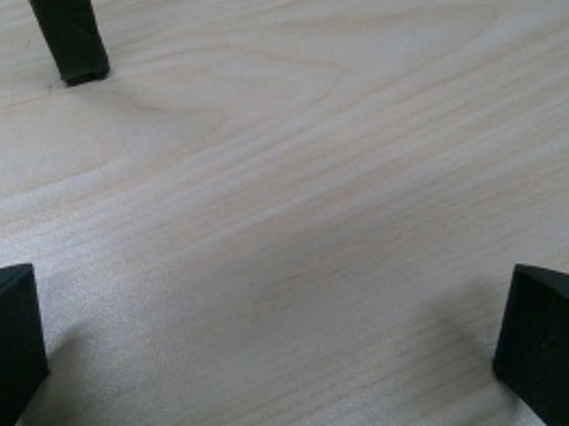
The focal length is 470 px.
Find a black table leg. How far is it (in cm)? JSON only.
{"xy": [70, 40], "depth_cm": 12.4}
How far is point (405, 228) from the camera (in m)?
0.117
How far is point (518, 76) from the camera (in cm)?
14.2
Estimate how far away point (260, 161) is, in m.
0.126
